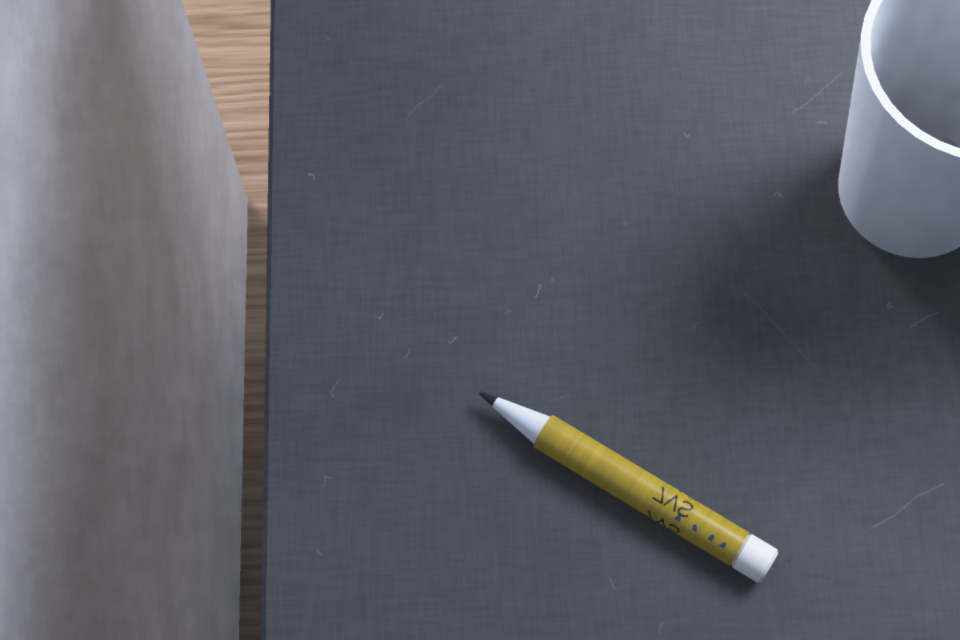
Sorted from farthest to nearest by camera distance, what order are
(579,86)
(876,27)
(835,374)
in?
(579,86)
(835,374)
(876,27)

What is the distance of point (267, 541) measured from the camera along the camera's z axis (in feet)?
1.870

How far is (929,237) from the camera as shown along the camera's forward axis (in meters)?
0.584

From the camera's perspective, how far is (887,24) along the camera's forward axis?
0.554 m

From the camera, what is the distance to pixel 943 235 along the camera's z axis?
0.582 m

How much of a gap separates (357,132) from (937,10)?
223mm

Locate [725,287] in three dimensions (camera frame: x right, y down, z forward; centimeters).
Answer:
(9.3, -1.2, 60.4)

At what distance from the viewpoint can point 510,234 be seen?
24.16 inches

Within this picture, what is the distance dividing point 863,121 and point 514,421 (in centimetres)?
16.1

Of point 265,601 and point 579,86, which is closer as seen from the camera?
point 265,601

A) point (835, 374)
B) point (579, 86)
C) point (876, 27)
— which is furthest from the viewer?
point (579, 86)

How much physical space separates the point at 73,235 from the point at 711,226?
1.354 feet

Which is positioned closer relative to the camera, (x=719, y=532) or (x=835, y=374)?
(x=719, y=532)

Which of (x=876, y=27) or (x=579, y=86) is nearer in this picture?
(x=876, y=27)

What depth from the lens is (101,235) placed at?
0.949 meters

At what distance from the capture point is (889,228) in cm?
58.8

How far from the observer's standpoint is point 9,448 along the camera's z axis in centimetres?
74.8

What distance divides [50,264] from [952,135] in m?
0.461

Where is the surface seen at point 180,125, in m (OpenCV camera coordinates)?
(-0.229, -0.149, 1.221)

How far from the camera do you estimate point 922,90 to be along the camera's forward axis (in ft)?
1.981

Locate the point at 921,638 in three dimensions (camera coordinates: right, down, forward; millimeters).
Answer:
(153, 110, 554)

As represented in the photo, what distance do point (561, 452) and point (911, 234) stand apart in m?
0.152

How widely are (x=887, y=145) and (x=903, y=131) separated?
0.018 meters
